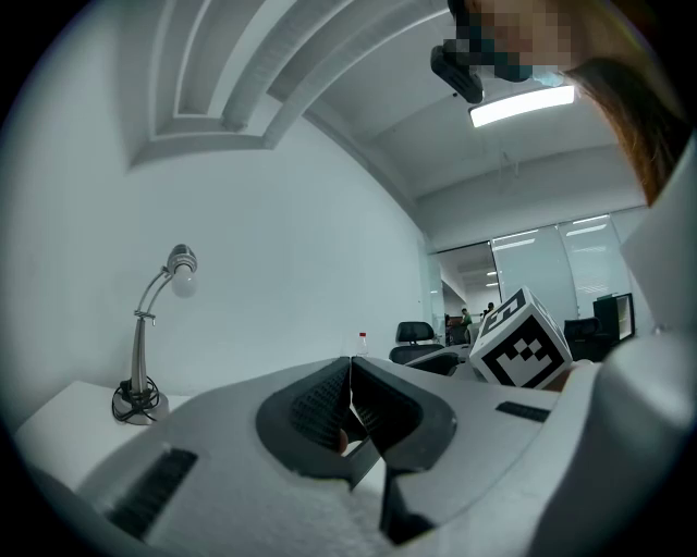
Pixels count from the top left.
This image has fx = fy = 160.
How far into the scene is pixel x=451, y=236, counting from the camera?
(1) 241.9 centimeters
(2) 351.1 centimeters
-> (1) 241.9 centimeters
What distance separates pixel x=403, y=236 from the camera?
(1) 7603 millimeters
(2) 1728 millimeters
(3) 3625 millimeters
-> (2) 1728 millimeters
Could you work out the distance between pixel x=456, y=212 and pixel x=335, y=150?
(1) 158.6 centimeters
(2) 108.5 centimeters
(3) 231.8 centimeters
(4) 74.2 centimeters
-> (3) 231.8 centimeters
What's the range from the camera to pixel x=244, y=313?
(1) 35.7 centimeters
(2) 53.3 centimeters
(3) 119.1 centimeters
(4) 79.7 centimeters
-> (2) 53.3 centimeters
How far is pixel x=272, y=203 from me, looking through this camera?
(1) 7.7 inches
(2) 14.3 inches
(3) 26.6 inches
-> (3) 26.6 inches
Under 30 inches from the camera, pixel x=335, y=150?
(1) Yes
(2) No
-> (2) No
